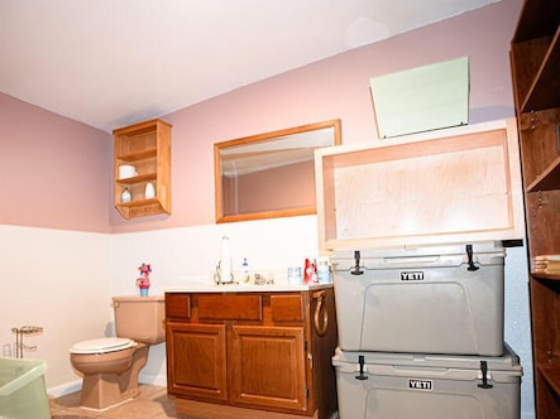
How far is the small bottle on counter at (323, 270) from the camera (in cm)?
217.4
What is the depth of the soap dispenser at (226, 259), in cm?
249.2
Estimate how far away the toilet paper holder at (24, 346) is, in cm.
246.3
